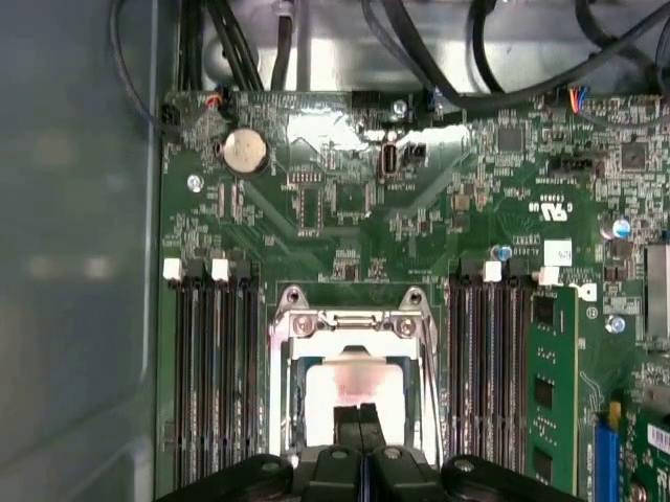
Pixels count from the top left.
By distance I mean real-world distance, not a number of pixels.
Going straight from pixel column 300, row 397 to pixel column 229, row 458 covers 4 cm.
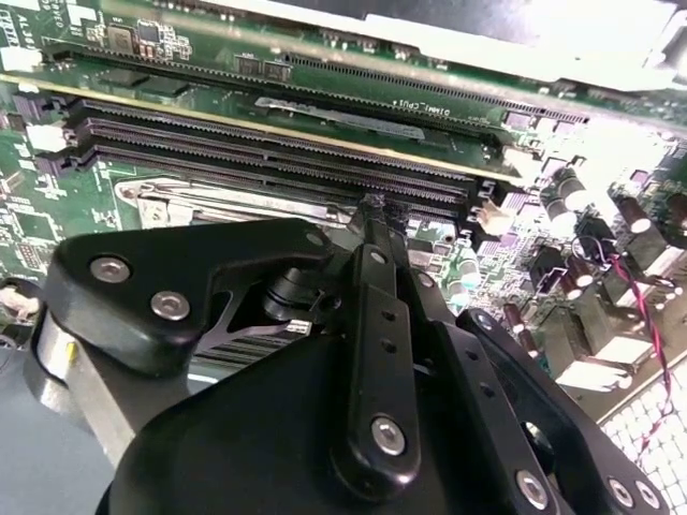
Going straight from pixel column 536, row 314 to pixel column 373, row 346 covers 14 cm.
